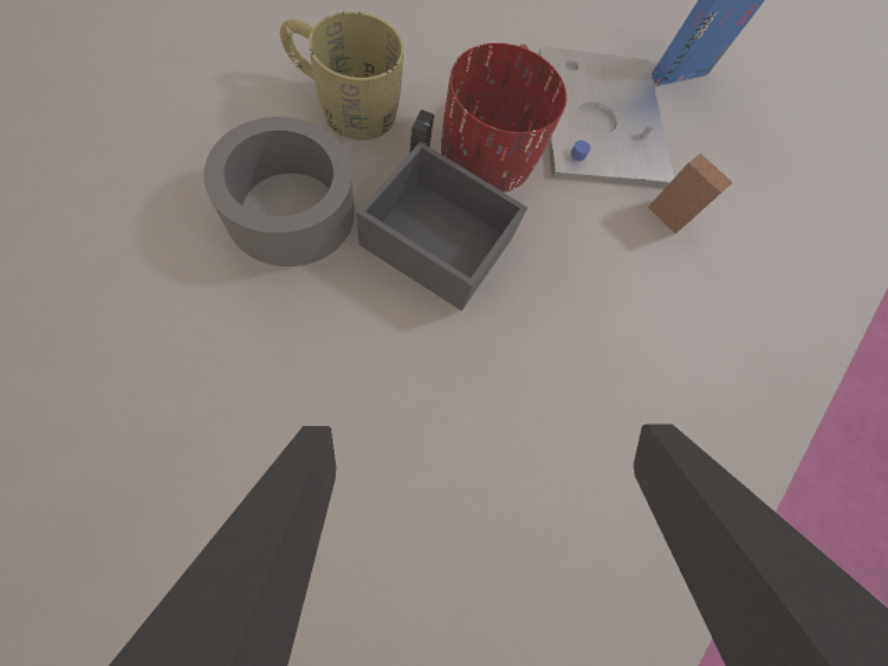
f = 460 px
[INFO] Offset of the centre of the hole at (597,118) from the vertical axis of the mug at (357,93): 0.228 m
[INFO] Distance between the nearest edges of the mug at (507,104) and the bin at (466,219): 0.019 m
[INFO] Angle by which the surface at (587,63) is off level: 0 degrees
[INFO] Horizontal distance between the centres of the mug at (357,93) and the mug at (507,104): 0.124 m
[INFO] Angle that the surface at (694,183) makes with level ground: 90 degrees
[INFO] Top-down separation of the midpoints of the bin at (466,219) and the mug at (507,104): 0.108 m
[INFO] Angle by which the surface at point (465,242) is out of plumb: 90 degrees
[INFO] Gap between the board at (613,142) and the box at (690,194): 0.013 m
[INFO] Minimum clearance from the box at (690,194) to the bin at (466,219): 0.139 m
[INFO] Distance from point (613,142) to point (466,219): 0.175 m
